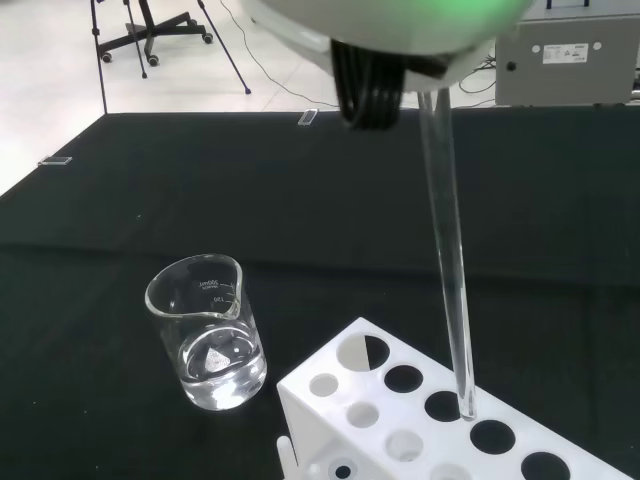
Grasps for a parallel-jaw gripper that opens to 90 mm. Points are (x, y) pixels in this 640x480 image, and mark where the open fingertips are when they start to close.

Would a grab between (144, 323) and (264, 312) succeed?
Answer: Yes

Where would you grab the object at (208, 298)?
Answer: [[141, 336], [263, 292]]

